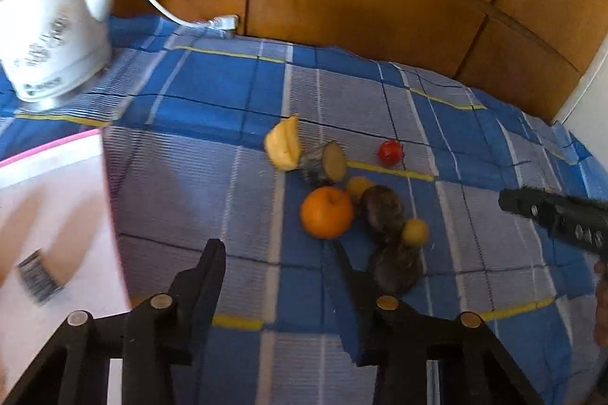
Q: Which way should the gripper drift, right or left, to steer clear of the white electric kettle?
A) right B) left
A: A)
Q: If you scanned the image starting at its right edge, which would you reach last, the white electric kettle or the yellow fruit @ [285, 144]?
A) the white electric kettle B) the yellow fruit
A: A)
